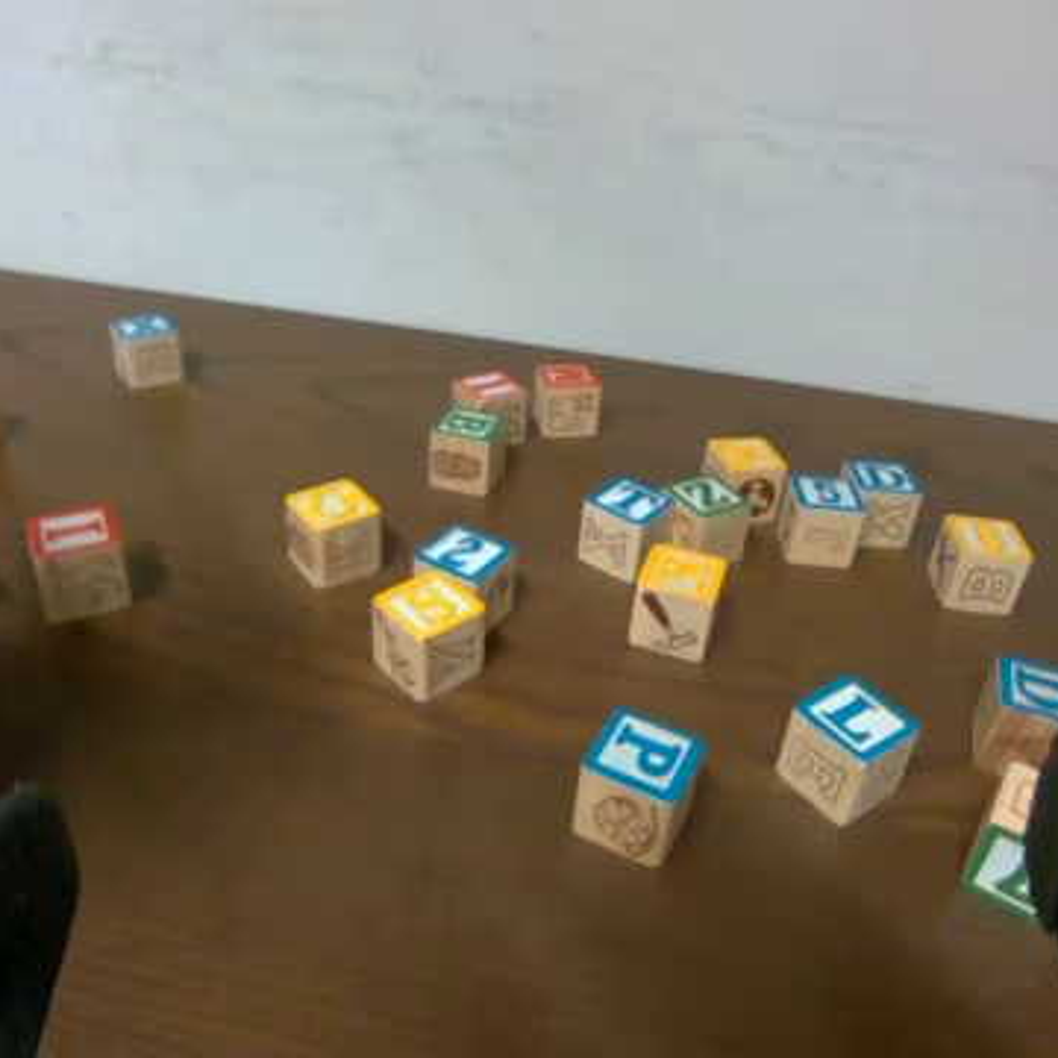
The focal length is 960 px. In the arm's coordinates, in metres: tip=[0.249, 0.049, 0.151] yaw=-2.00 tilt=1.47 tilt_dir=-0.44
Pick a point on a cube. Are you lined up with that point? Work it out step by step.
Cube: at (636, 783)
Where the gripper would land, going straight down: below the image
Error right in the image ≈ 0.032 m
Error up in the image ≈ 0.139 m
Image right, in the arm's axes = (cos(yaw), sin(yaw)) = (cos(-2.00), sin(-2.00)) = (-0.416, -0.909)
Image up, in the arm's axes = (-sin(yaw), cos(yaw)) = (0.909, -0.416)
Move = error right · image right + error up · image up = 0.032 · (-0.416, -0.909) + 0.139 · (0.909, -0.416) = (0.113, -0.087) m
Goal = tip + move = (0.249, 0.049) + (0.113, -0.087) = (0.362, -0.038) m
Distance to move = √(0.113² + (-0.087)²) = 0.143 m
Lined up (within 0.02 m)? 0.143 ≥ 0.02, so no
